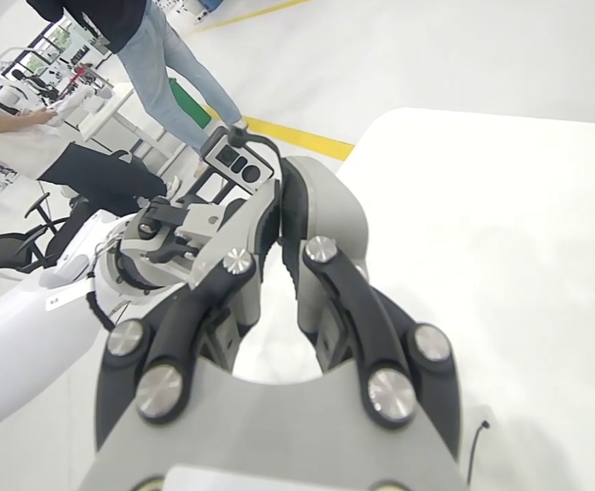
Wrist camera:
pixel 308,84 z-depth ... 74 in
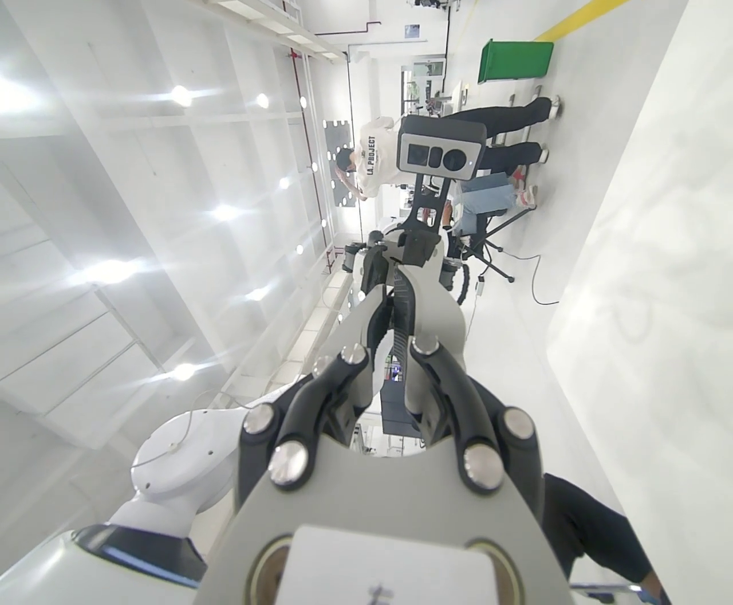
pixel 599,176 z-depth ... 51 in
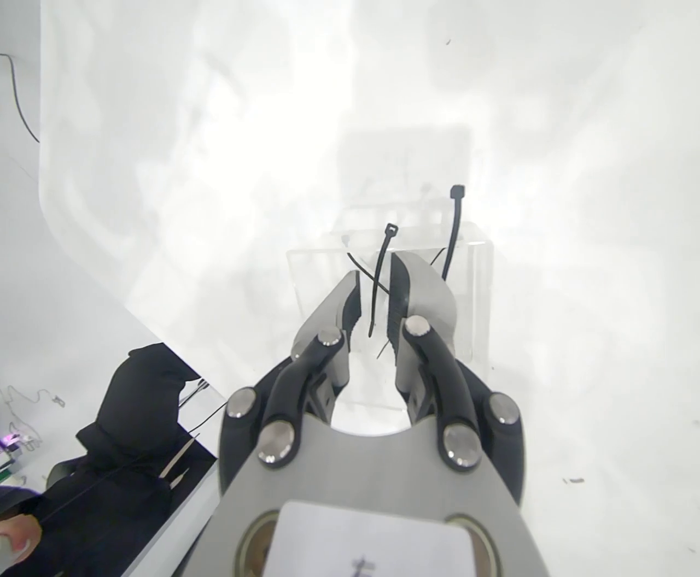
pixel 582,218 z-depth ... 5 in
